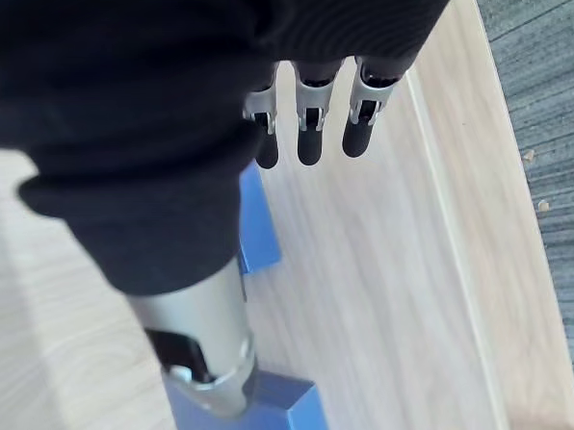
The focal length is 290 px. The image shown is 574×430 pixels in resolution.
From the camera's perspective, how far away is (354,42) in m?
0.058

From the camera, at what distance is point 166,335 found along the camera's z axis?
0.228 feet

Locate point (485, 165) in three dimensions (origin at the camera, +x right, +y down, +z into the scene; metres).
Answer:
(0.315, -0.077, 0.477)

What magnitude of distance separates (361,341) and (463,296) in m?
0.074

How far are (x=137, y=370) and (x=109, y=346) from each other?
46 mm

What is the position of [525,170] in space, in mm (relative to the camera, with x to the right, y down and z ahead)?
(393, -72, 497)

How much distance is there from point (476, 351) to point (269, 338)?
161mm

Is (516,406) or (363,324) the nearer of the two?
(363,324)

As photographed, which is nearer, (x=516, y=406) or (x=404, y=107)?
(x=404, y=107)

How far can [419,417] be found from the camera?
0.180 m

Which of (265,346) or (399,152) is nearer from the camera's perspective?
(399,152)

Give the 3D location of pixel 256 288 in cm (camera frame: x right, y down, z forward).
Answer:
(-2.8, 6.6, 25.7)

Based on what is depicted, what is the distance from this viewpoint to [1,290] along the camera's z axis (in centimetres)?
27.0

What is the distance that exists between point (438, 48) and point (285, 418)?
0.566m

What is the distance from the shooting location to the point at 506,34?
0.481 metres

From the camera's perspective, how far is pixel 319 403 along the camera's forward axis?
227 millimetres

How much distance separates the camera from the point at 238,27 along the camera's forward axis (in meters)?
0.046

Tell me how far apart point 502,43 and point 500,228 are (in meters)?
0.296

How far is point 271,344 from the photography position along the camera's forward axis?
0.258 meters

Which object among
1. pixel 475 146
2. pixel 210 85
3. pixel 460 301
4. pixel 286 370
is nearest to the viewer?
pixel 210 85

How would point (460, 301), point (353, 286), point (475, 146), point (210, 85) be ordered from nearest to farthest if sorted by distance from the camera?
1. point (210, 85)
2. point (460, 301)
3. point (353, 286)
4. point (475, 146)

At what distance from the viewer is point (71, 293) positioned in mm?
311

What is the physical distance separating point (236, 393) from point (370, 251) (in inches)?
4.79
